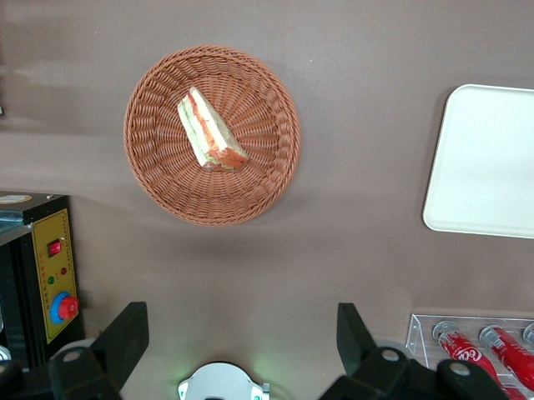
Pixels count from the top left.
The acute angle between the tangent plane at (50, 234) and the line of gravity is 2 deg.
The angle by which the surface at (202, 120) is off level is 41 deg.
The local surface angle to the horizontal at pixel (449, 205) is 0 deg.
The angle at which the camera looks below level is 76 deg.
